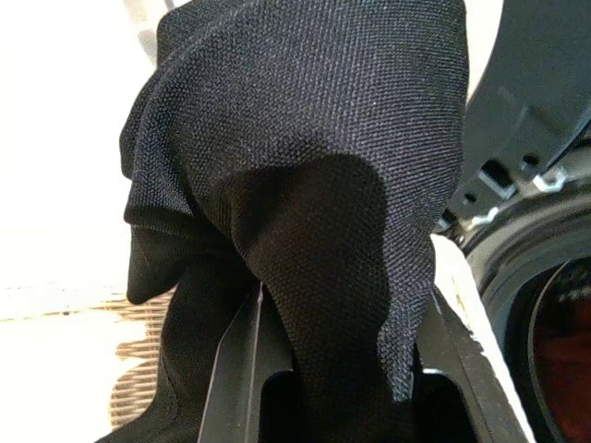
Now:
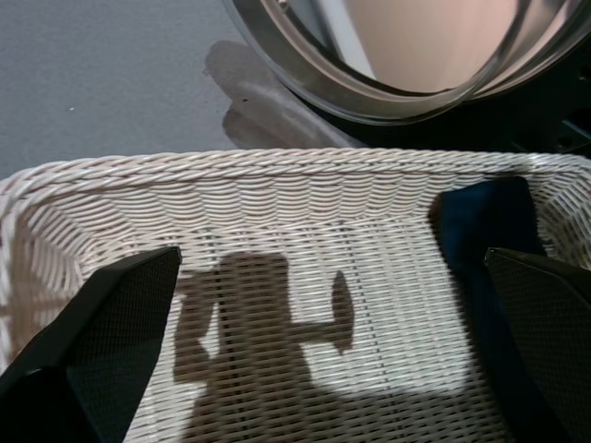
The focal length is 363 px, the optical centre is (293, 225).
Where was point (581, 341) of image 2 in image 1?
on the gripper
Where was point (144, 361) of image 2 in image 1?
on the gripper
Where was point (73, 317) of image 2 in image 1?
on the gripper
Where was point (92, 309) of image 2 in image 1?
on the gripper
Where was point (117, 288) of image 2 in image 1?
on the gripper
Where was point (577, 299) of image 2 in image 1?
on the gripper
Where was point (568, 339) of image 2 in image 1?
on the gripper
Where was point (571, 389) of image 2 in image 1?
on the gripper
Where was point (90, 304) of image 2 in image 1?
on the gripper
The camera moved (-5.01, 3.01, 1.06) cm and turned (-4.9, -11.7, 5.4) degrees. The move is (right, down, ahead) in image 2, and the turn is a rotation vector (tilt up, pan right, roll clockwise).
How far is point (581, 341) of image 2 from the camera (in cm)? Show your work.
Match in image 1: it moves with the camera, so can't triangulate
Estimated depth ≈ 7.3 cm
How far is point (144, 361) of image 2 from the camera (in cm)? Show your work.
Match in image 1: it moves with the camera, so can't triangulate
Estimated depth ≈ 8.6 cm
